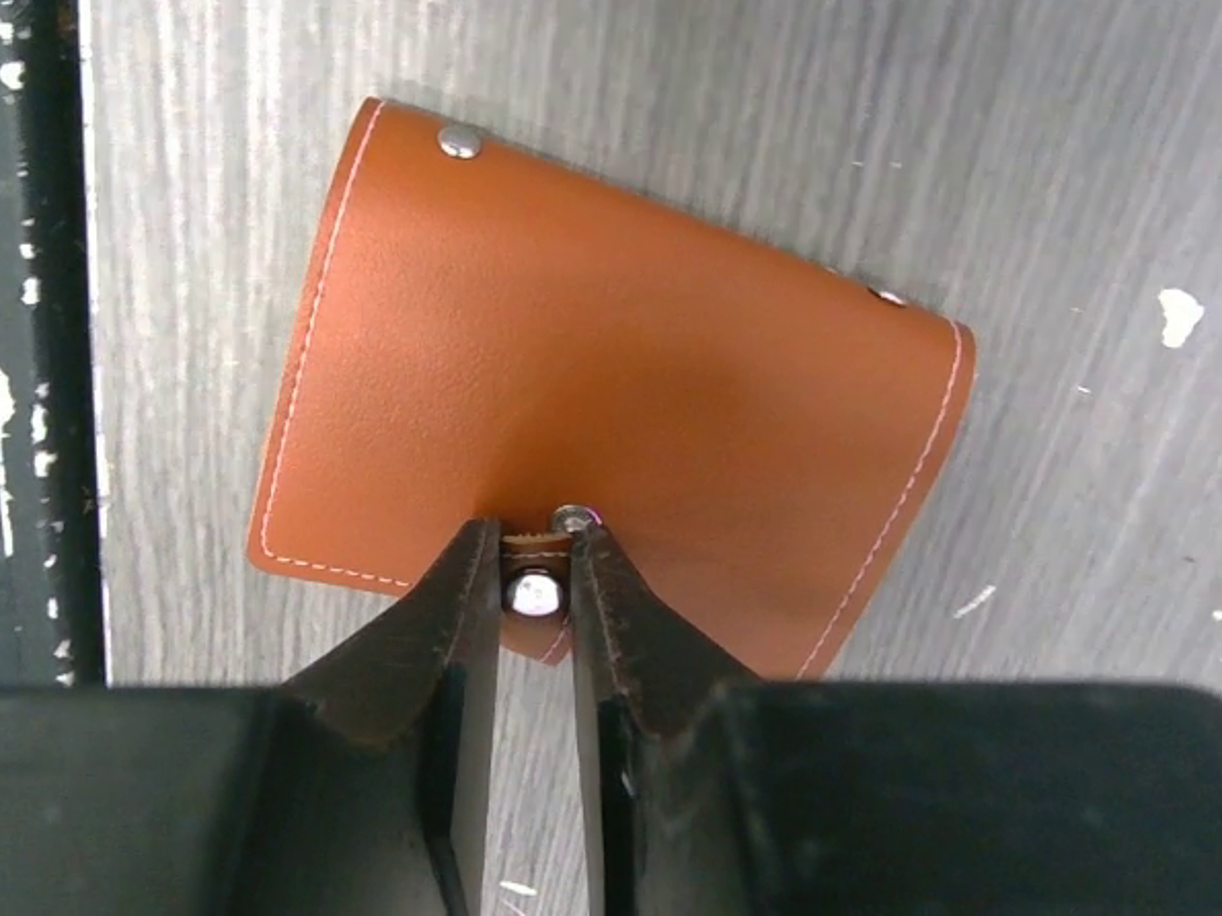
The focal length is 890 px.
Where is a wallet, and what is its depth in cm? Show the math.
Position in the image: (563, 350)
Edges: (294, 326), (915, 515)
Apparent span = √((915 − 294)² + (515 − 326)²) = 649 px
Actual span ≈ 10.7 cm
Distance = focal length × actual span / apparent span = 890 × 10.7 / 649 = 14.7 cm
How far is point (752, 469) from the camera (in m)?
0.147
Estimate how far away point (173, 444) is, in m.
0.167
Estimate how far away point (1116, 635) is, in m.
0.182
